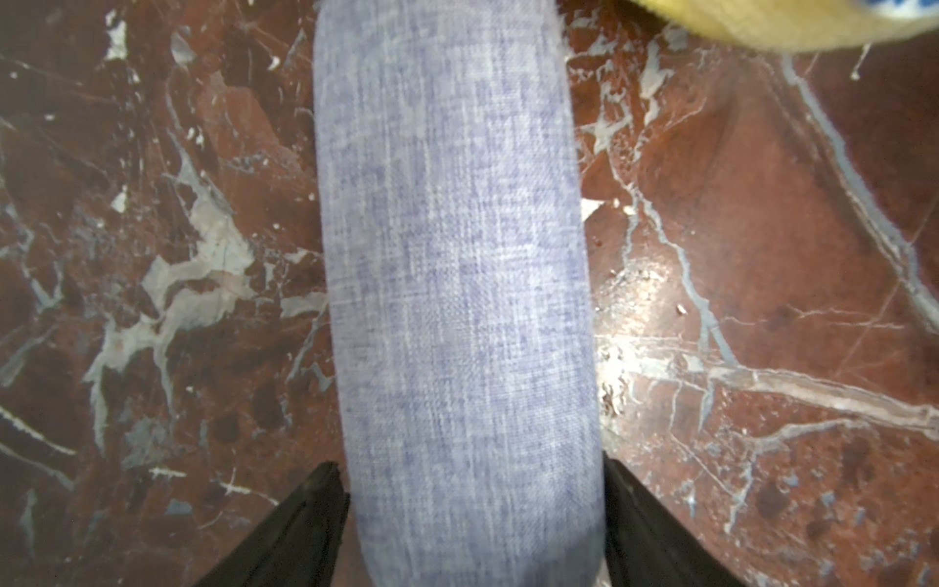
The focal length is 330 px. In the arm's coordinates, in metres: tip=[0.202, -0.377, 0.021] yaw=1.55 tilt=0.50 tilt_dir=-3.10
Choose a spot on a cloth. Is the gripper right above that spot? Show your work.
Cloth: pixel (455, 245)
Going straight down, the gripper lands at: (468, 478)
Gap right in the picture ≈ -0.002 m
Gap up in the picture ≈ 0.059 m
Picture right, in the arm's axes = (cos(yaw), sin(yaw)) = (cos(1.55), sin(1.55)) = (0.021, 1.000)
Picture up, in the arm's axes = (-sin(yaw), cos(yaw)) = (-1.000, 0.021)
Move = gap right × picture right + gap up × picture up = -0.002 × (0.021, 1.000) + 0.059 × (-1.000, 0.021) = (-0.059, -0.001) m
Target = tip + move = (0.202, -0.377) + (-0.059, -0.001) = (0.143, -0.378) m
Distance to move = √((-0.059)² + (-0.001)²) = 0.059 m
Lined up (within 0.02 m)? 0.059 ≥ 0.02, so no
